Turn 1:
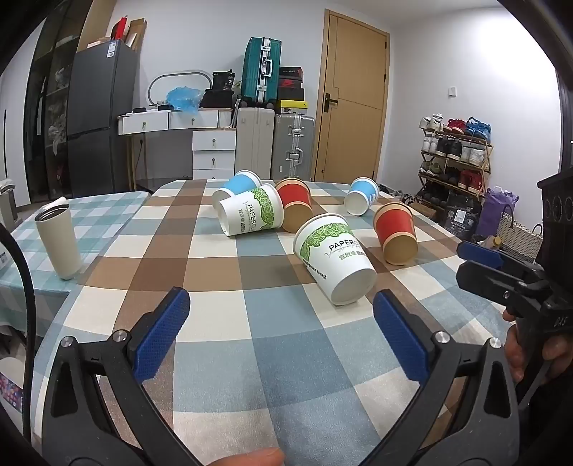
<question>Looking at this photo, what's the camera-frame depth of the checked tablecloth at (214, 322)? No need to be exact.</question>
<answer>The camera is 0.2 metres from the checked tablecloth at (214, 322).</answer>
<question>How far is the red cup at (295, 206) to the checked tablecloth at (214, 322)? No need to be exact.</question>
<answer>Straight line: 0.2 metres.</answer>
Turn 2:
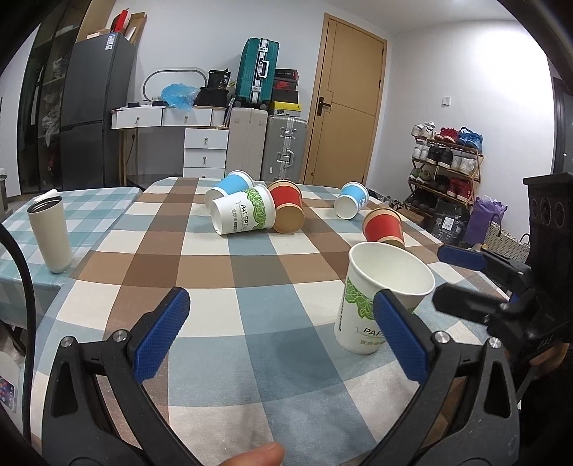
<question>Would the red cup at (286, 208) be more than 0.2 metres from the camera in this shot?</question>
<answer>yes</answer>
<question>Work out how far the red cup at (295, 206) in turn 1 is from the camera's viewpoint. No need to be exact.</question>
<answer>The camera is 0.3 metres from the red cup at (295, 206) in turn 1.</answer>
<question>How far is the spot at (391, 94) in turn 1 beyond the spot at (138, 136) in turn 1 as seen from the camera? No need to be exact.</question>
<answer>0.6 metres behind.</answer>
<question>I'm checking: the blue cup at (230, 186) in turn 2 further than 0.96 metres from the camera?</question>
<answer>no</answer>
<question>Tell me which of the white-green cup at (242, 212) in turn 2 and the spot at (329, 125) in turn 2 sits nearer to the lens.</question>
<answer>The white-green cup at (242, 212) in turn 2, it seems.</answer>
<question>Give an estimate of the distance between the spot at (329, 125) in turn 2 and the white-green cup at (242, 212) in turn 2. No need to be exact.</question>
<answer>The distance is about 2.5 metres.</answer>
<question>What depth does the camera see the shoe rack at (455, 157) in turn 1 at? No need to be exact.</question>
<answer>That's 1.4 metres.</answer>
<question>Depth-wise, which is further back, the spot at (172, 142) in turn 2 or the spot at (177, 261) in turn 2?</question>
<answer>My answer is the spot at (172, 142) in turn 2.</answer>
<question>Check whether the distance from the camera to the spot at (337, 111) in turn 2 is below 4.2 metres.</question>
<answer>yes</answer>
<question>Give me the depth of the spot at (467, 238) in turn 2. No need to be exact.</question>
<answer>Approximately 1.3 metres.</answer>
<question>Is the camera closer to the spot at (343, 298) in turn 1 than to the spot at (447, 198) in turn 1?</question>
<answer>yes</answer>
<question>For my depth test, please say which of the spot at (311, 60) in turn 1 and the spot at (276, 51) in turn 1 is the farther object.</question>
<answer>It's the spot at (311, 60) in turn 1.</answer>
